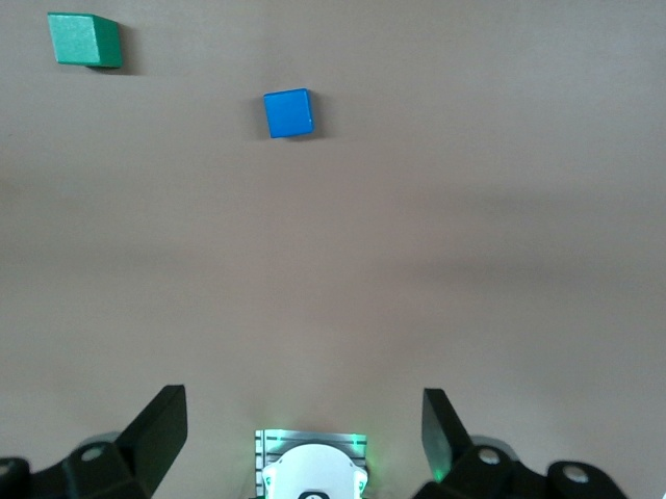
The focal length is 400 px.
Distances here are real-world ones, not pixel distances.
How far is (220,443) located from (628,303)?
0.702 meters

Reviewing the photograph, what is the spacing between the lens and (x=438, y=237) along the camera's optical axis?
56.4 cm

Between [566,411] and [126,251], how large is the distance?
2.452 ft

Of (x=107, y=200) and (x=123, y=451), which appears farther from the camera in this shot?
(x=107, y=200)

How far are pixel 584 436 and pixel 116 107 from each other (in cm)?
89.0

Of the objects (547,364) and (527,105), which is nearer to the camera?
(527,105)

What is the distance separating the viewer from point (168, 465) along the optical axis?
0.433 ft

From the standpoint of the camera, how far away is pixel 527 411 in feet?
2.211

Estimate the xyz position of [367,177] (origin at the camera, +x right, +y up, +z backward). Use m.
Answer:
(0.043, 0.098, -0.534)

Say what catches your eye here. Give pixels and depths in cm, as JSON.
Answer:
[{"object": "green cube", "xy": [85, 40], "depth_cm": 43.2}, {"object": "small plain blue cube", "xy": [288, 112], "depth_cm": 46.2}]

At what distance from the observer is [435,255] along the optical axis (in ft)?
1.882

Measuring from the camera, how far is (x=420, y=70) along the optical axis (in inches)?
19.16

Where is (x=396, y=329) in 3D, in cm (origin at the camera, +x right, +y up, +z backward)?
(9.4, -11.9, -61.8)

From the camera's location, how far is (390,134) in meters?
0.514

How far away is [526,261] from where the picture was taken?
576mm

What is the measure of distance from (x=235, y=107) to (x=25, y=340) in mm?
504

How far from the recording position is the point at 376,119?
508mm

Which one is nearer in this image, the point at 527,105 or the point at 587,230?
the point at 527,105
